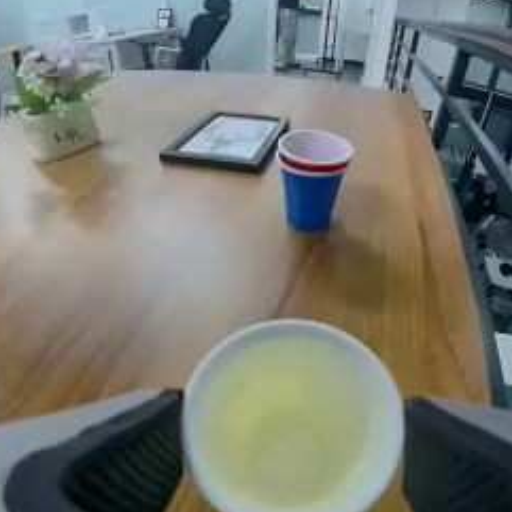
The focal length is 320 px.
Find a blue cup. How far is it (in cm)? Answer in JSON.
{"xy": [311, 198], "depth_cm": 31.4}
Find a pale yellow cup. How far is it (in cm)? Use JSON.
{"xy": [294, 434], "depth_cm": 9.9}
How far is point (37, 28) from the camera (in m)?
2.301
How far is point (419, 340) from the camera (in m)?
0.246
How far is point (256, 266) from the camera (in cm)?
30.5
